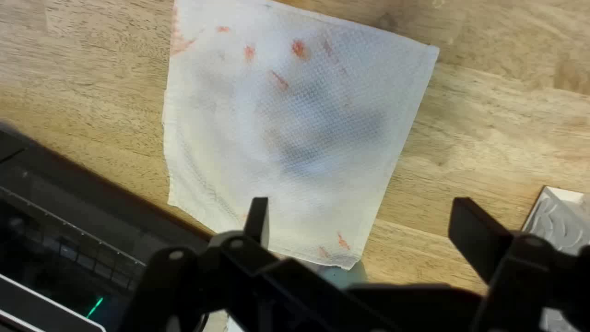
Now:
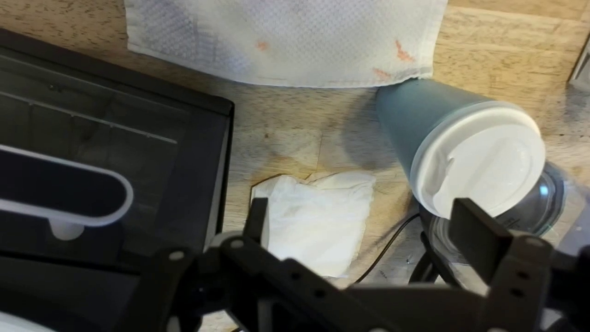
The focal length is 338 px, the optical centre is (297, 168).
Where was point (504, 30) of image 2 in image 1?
[426, 243]
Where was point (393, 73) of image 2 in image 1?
[331, 254]
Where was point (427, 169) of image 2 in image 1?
out of view
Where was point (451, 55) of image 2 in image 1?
[383, 249]
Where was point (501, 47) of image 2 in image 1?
[424, 253]
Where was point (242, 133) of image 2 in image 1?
hidden
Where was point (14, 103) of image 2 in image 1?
[92, 241]
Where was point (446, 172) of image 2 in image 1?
out of view
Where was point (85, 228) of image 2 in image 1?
out of view
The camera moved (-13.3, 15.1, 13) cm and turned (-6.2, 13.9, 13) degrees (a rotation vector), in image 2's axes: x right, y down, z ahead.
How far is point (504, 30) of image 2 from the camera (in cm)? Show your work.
Same point in image 1: (426, 243)
Lens distortion: small
Corrected for the turn = (426, 243) rotated by (6.2, -13.9, -13) degrees = (346, 183)
Shift in x = 346 - 504 = -158 px
Pixels from centre = 346 - 297 = 49 px
Depth = (focal length * move right - pixels from centre * move ahead) / shift = (338 * (-13.3) - 49 * 13) / (-158) = (-4495.4 - 637) / (-158) = -5132.4 / (-158) = 32.5 cm
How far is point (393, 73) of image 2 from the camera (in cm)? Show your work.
Same point in image 1: (331, 254)
Lens distortion: small
Corrected for the turn = (331, 254) rotated by (6.2, -13.9, -13) degrees = (263, 216)
Shift in y = 216 - 73 = 143 px
Pixels from centre = 216 - 168 = 48 px
Depth = (focal length * move down - pixels from centre * move ahead) / shift = (338 * 15.1 - 48 * 13) / 143 = (5103.8 - 624) / 143 = 4479.8 / 143 = 31.3 cm
